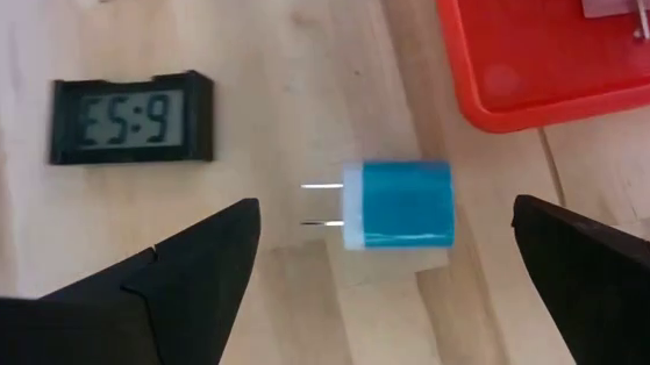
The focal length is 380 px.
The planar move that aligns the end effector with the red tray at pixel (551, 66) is 6.1 centimeters right and 3.6 centimeters up.
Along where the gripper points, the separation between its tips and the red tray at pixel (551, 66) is 4.7 centimeters.
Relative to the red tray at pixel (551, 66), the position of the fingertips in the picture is lower.
